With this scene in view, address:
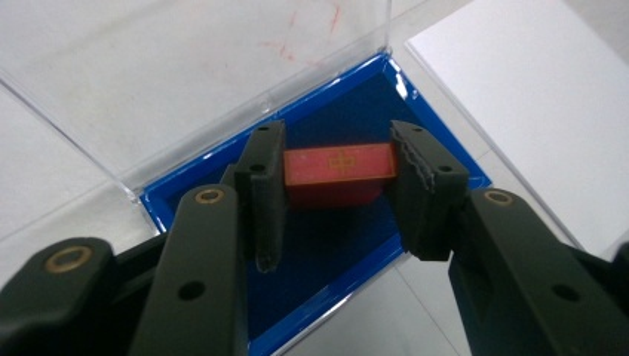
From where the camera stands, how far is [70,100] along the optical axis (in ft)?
0.504

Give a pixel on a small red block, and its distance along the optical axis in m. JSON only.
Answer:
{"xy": [337, 166], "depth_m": 0.096}

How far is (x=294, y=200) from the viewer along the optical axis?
110mm

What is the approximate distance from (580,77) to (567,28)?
0.034 meters

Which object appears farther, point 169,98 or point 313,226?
point 169,98

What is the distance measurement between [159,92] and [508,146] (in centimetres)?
18.2

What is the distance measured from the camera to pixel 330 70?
0.567 ft

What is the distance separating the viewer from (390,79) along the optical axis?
0.516 feet

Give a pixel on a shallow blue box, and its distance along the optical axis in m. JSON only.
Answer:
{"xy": [349, 111], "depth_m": 0.151}

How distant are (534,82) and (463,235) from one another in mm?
155

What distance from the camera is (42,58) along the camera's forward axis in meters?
0.157

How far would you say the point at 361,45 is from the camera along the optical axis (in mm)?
179

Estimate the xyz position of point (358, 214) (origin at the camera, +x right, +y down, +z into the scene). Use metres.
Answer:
(0.019, 0.016, 0.139)

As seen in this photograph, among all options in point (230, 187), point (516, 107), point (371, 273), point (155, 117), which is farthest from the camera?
point (516, 107)

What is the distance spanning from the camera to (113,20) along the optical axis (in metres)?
0.167

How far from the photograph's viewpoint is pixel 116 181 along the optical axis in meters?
0.146

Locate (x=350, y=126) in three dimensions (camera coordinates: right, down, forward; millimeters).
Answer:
(17, -24, 149)

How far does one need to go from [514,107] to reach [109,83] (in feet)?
0.698
